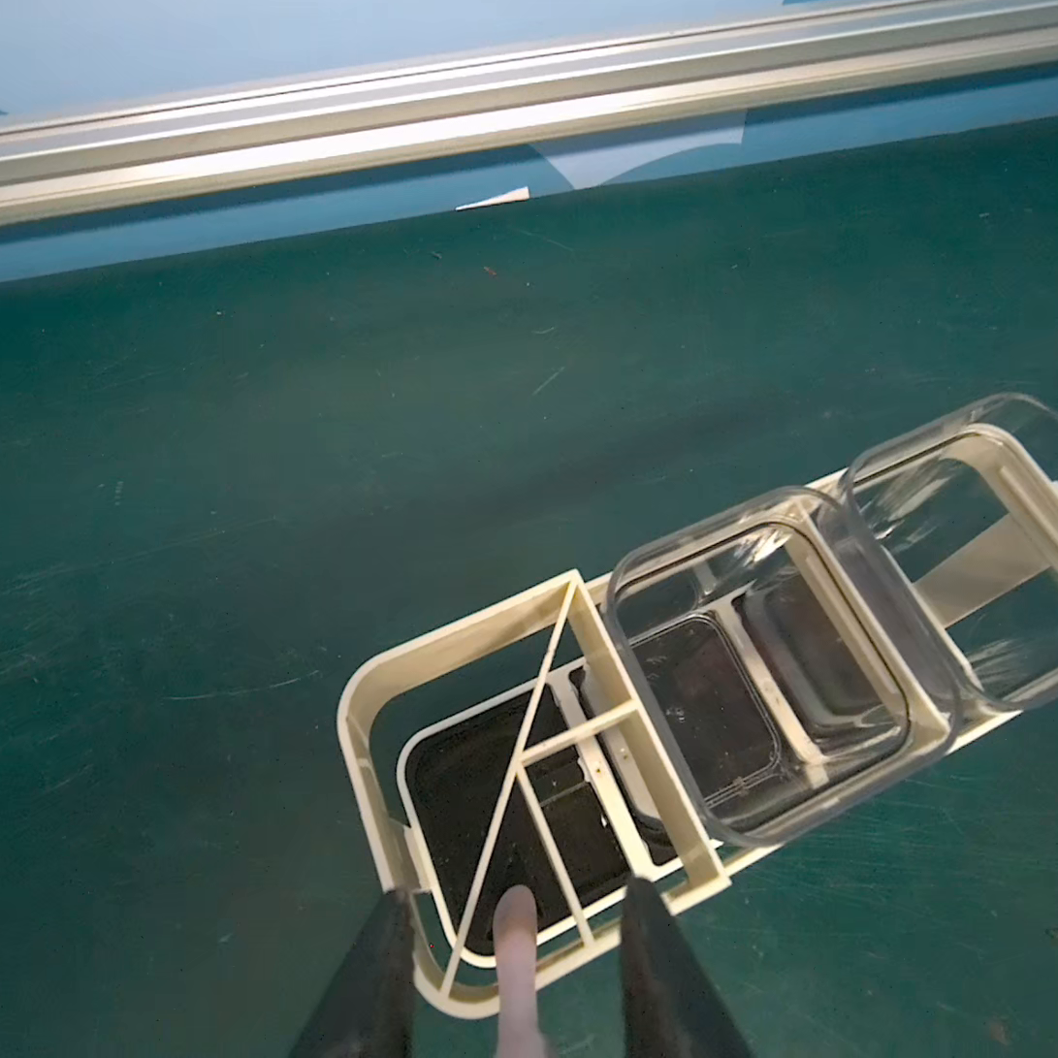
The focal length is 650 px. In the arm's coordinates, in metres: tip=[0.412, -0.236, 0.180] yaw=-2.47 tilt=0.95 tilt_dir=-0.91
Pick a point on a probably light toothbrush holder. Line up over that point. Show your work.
Probably light toothbrush holder: pixel (355, 731)
Going straight down, the gripper lands at: (508, 896)
Error right in the image ≈ -0.040 m
Error up in the image ≈ 0.035 m
Image right, in the arm's axes = (cos(yaw), sin(yaw)) = (cos(-2.47), sin(-2.47)) = (-0.783, -0.622)
Image up, in the arm's axes = (-sin(yaw), cos(yaw)) = (0.622, -0.783)
Move = error right · image right + error up · image up = -0.040 · (-0.783, -0.622) + 0.035 · (0.622, -0.783) = (0.053, -0.003) m
Target = tip + move = (0.412, -0.236) + (0.053, -0.003) = (0.465, -0.239) m
Length of the move = √(0.053² + (-0.003)²) = 0.053 m
Already lined up (within 0.02 m)? 0.053 ≥ 0.02, so no
